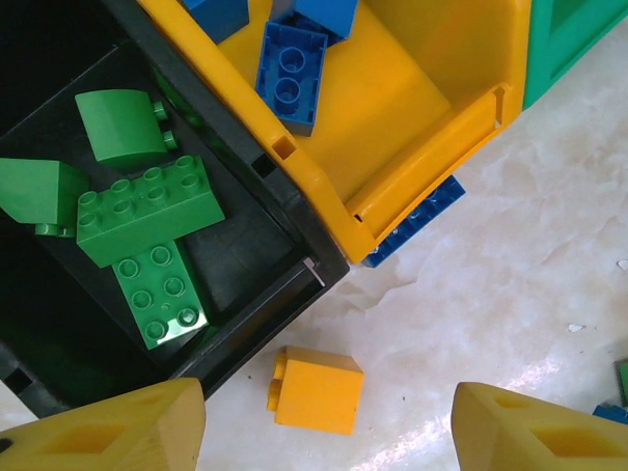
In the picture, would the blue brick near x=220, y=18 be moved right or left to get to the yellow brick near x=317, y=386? right
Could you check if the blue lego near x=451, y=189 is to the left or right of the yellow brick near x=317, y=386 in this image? right
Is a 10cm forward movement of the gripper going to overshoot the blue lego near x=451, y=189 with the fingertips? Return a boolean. false
